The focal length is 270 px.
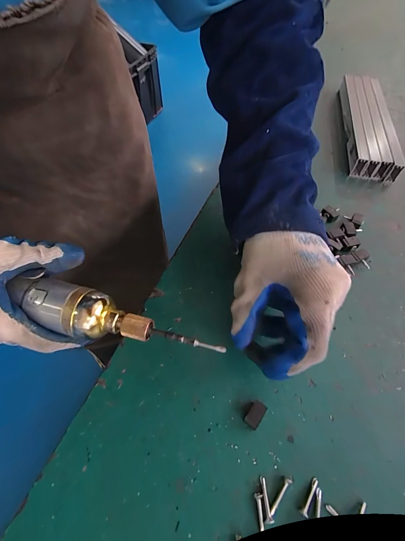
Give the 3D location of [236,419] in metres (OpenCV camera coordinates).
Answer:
(0.027, 0.121, 0.221)

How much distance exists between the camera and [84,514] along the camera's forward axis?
187 mm

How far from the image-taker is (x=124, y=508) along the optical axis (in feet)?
0.619

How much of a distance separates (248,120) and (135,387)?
0.250m

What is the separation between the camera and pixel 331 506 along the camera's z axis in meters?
0.191

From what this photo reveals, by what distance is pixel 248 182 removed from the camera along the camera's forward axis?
22.0cm

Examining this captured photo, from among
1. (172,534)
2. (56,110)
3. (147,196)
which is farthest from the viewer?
(147,196)

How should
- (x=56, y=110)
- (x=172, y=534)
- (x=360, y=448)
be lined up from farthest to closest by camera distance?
(x=56, y=110) > (x=360, y=448) > (x=172, y=534)

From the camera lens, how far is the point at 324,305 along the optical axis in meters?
0.174

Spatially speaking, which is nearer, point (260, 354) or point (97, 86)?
point (260, 354)

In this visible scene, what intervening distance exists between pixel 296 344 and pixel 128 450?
15.0 centimetres

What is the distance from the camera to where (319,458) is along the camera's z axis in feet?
0.679

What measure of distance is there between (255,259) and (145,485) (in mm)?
183

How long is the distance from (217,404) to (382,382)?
0.480ft

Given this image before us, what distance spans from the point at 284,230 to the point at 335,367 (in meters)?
0.138

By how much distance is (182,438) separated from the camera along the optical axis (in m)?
0.213

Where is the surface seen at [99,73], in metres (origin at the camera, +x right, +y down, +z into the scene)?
(-0.122, -0.232, 0.323)

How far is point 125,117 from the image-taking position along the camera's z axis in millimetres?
388

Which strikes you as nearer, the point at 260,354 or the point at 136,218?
the point at 260,354

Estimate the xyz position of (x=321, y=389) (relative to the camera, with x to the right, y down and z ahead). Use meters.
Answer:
(0.103, 0.102, 0.236)

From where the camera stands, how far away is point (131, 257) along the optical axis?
52.7 cm

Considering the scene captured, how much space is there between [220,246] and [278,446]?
8.15 inches

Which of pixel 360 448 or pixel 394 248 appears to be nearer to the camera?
pixel 360 448
